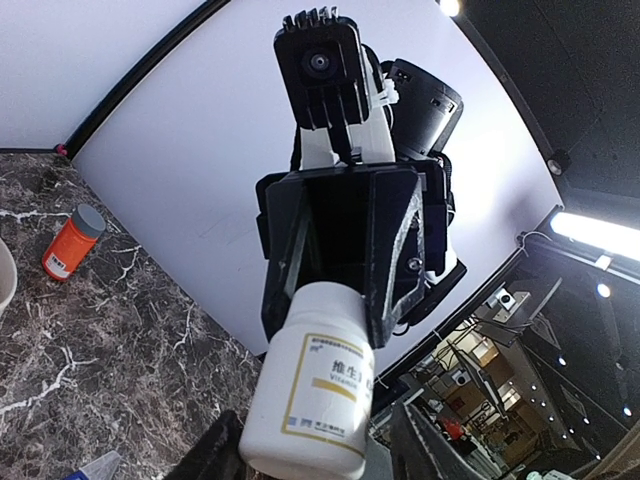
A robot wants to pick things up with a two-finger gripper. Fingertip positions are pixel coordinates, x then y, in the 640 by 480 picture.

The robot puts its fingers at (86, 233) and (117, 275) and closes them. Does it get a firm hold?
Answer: No

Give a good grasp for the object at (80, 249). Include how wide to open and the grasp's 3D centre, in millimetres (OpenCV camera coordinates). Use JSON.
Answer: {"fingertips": [[61, 216], [98, 248]], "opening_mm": 72, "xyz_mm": [-322, -12, 402]}

